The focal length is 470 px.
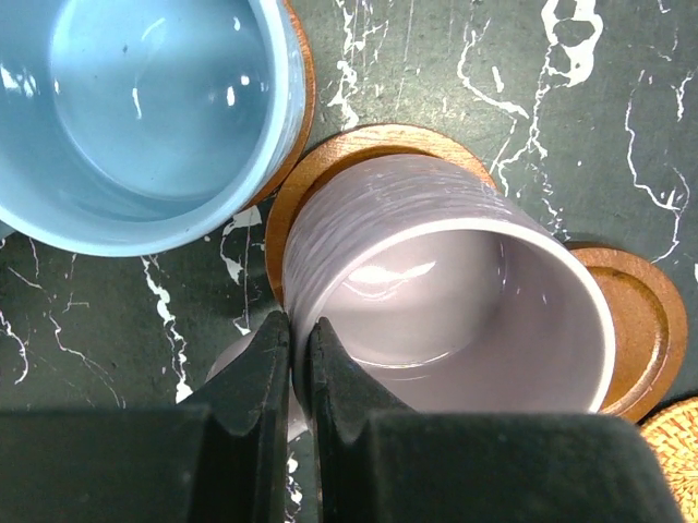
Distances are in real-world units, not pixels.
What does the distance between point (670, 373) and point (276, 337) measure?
0.224 m

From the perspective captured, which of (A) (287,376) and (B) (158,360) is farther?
(B) (158,360)

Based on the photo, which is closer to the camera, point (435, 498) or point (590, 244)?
point (435, 498)

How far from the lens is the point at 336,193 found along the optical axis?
16.6 cm

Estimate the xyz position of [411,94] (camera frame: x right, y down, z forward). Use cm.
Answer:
(2.6, -7.2, 20.6)

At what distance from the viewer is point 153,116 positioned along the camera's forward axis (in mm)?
188

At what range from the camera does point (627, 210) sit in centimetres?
23.2

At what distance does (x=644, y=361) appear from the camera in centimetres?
24.6

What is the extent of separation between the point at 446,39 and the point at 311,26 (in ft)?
0.187

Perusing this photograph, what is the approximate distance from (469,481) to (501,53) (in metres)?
0.210

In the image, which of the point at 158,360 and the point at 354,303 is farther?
the point at 158,360

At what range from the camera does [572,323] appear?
0.149 meters

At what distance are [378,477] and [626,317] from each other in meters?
0.244

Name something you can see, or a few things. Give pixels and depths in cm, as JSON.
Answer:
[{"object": "light blue cup", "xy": [105, 108], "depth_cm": 18.1}, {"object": "brown wooden coaster", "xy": [334, 158], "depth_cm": 20.2}, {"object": "mauve cup", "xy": [465, 294], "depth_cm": 19.5}]

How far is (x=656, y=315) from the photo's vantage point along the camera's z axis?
0.239 m

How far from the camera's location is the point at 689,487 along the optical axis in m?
0.277

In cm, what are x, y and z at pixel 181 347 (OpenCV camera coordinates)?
(-8.4, 4.3, 23.0)

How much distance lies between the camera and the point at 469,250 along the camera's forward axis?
0.628ft
